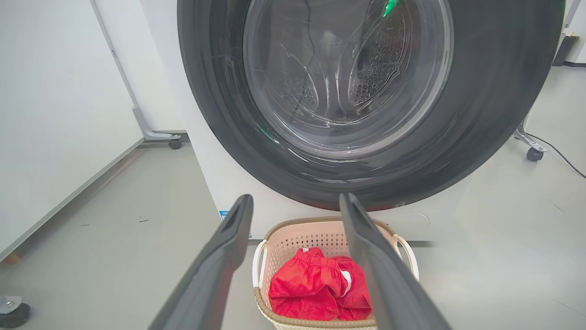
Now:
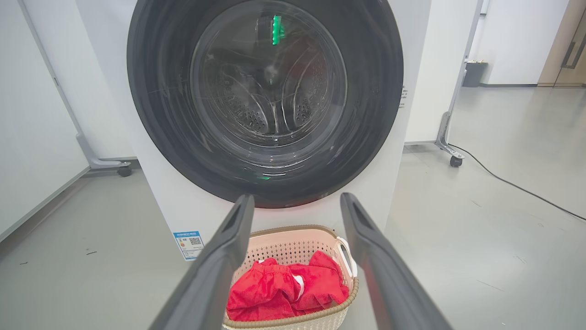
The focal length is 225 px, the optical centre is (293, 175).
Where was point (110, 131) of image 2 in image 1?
[162, 105]
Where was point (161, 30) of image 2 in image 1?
out of view
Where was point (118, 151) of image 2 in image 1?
[169, 125]
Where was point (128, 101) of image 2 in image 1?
[178, 70]
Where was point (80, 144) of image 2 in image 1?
[135, 115]
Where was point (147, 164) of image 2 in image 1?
[195, 138]
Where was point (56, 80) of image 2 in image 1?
[114, 53]
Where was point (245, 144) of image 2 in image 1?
[297, 121]
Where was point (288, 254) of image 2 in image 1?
[334, 244]
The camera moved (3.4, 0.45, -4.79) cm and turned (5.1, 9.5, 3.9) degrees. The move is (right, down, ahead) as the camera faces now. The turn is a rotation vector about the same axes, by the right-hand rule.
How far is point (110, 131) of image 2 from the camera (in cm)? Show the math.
Match in image 1: (162, 105)
Lens distortion: small
Without the rotation = (162, 105) rotated by (-5.1, -9.5, -3.9) degrees = (106, 131)
Shift in x = 106 − 110 = -4 px, too small to triangulate
Depth ≈ 107.8 cm
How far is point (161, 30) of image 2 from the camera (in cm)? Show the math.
Match in image 1: out of view, so can't triangulate
Depth ≈ 34.7 cm
